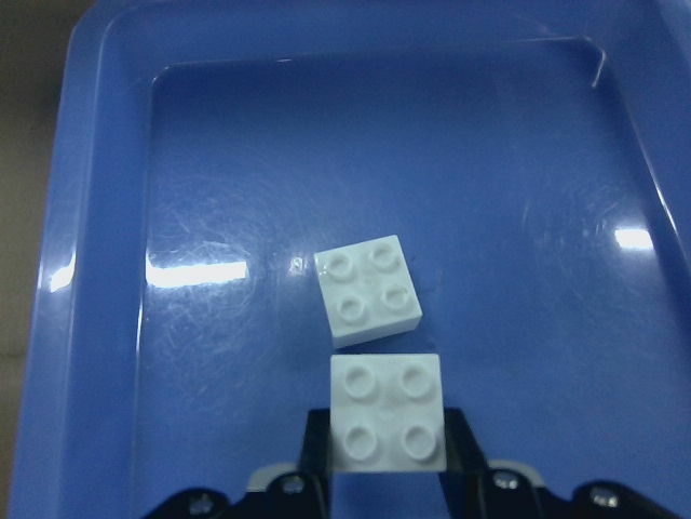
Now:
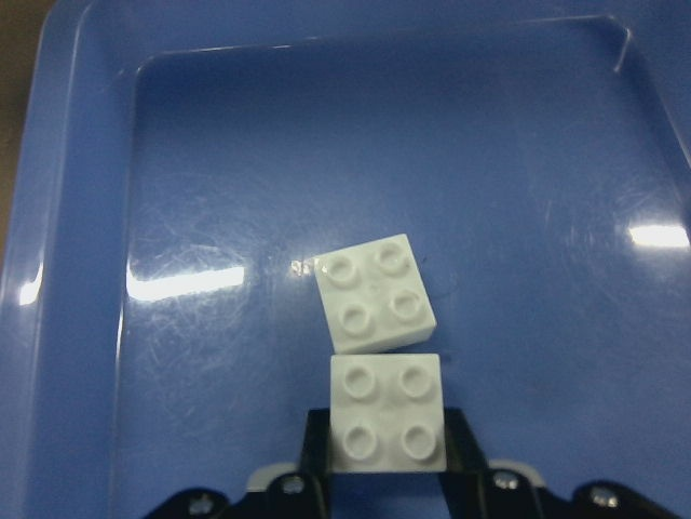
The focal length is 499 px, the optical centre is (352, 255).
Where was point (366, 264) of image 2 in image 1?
[361, 261]
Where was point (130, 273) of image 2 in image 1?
[148, 265]
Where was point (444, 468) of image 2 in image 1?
on the gripper
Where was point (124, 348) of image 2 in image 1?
[144, 333]
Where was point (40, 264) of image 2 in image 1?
[72, 258]
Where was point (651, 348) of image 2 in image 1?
[611, 340]
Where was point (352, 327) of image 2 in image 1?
[348, 315]
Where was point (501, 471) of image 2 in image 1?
on the gripper
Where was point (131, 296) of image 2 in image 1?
[149, 286]
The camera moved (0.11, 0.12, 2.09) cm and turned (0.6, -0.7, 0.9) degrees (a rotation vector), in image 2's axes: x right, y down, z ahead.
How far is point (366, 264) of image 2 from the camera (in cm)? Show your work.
In image 1: (361, 261)
Lens distortion: small
Corrected for the turn = (361, 261) rotated by (-0.6, 0.7, -0.9) degrees = (367, 266)
Parallax in y = 266 - 264 = 2 px, too small to triangulate
Depth by eye ~ 16.3 cm
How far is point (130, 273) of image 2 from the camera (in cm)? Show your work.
In image 1: (148, 265)
Lens distortion: small
Corrected for the turn = (148, 265) rotated by (-0.6, 0.7, -0.9) degrees = (155, 273)
Parallax in x = 155 - 130 = 25 px
Pixels from centre = 155 - 352 = -197 px
Depth = (focal length * move right - pixels from centre * move ahead) / parallax = (499 * 0.11 - (-197) * 2.09) / 25 = (54.89 - (-411.73)) / 25 = 466.62 / 25 = 18.7 cm
